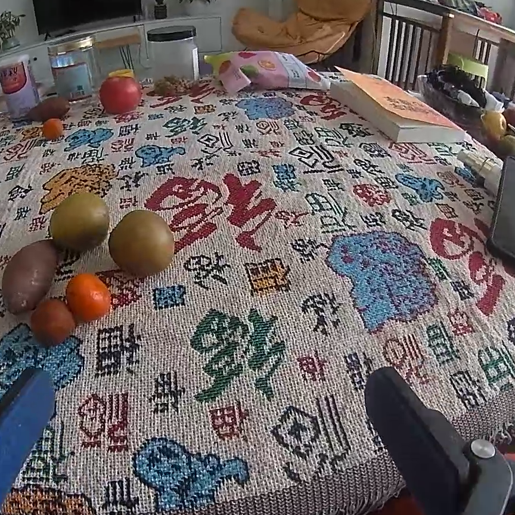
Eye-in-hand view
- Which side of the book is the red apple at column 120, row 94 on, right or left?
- Left
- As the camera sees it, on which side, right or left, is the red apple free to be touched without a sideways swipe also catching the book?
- Left
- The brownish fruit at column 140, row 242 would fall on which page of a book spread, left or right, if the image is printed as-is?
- Left
